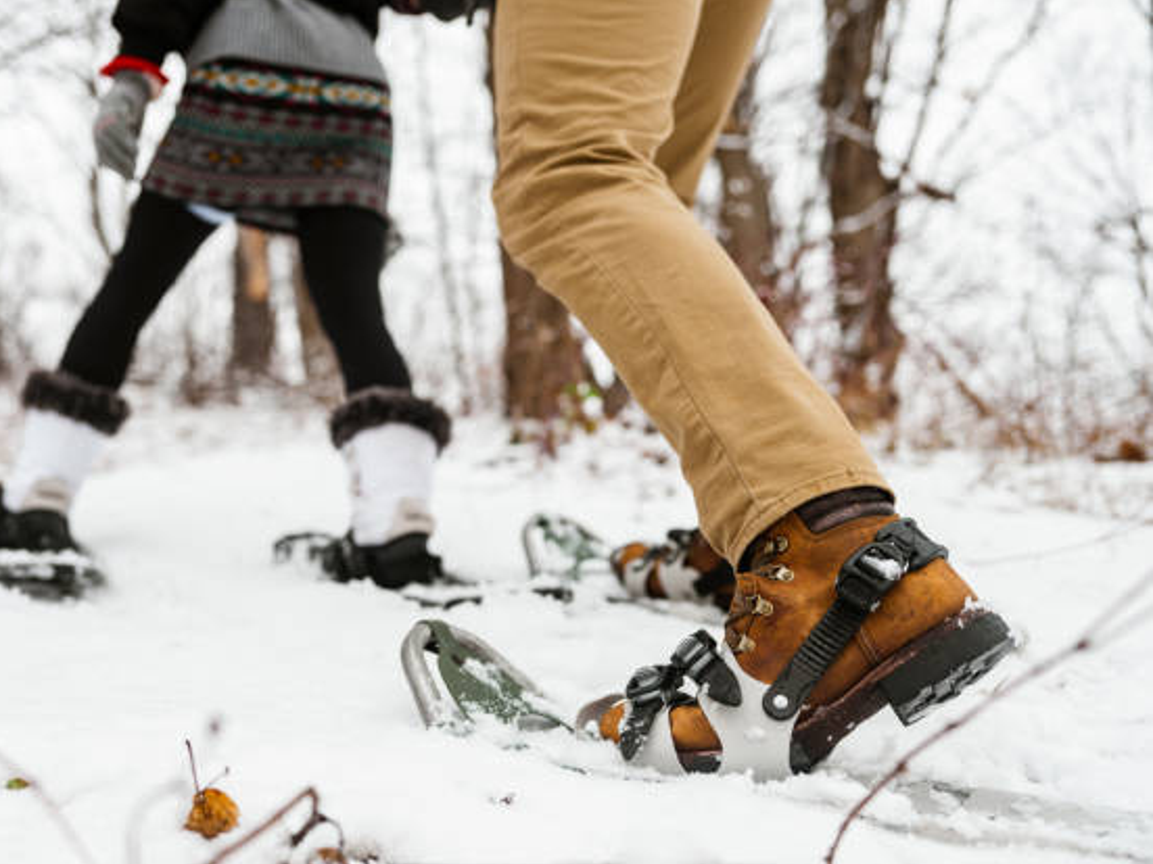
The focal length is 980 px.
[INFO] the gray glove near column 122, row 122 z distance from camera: 1.31m
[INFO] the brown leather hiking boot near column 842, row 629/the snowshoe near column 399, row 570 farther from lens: The snowshoe
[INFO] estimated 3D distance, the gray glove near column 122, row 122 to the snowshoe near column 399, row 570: 0.71m
